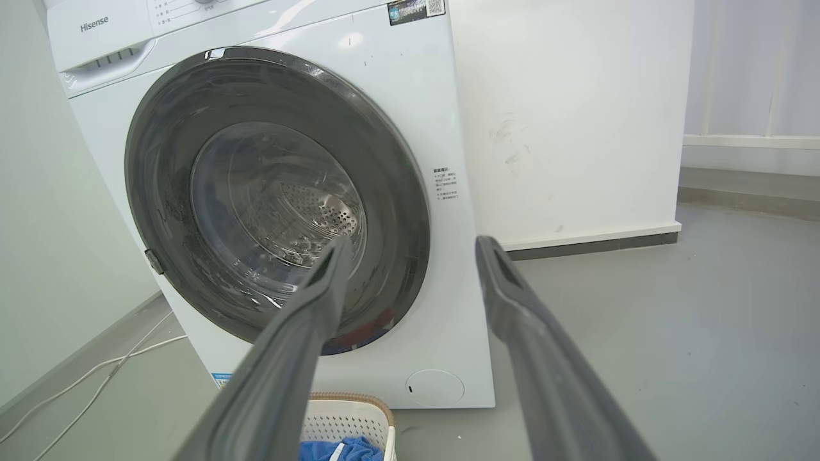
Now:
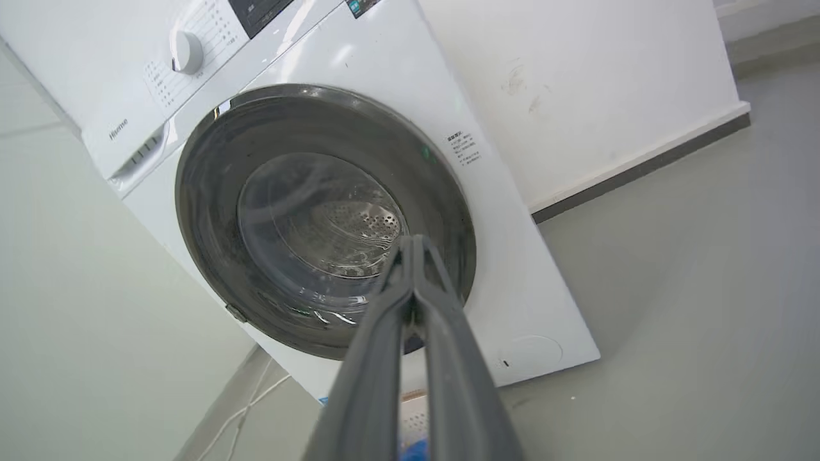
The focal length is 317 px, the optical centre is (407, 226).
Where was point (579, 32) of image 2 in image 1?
[571, 112]
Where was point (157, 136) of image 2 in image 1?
[136, 49]
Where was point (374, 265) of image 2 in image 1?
[317, 258]
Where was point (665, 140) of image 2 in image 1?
[606, 231]
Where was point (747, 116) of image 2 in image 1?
[676, 235]
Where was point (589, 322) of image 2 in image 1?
[494, 370]
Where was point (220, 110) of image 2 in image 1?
[213, 54]
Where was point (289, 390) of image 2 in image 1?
[180, 352]
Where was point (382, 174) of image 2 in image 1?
[360, 178]
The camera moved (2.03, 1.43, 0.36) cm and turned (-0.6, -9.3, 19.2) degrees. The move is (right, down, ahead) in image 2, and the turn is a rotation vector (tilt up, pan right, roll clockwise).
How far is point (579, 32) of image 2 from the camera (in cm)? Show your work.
In image 1: (571, 112)
Lens distortion: small
With the camera's turn undone = (571, 112) rotated by (0.6, 9.3, -19.2) degrees = (588, 36)
Shift in x = 588 - 579 = 9 px, too small to triangulate
Depth ≈ 82.1 cm
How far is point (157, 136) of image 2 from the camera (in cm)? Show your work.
In image 1: (136, 49)
Lens distortion: too large to triangulate
Depth ≈ 48.0 cm
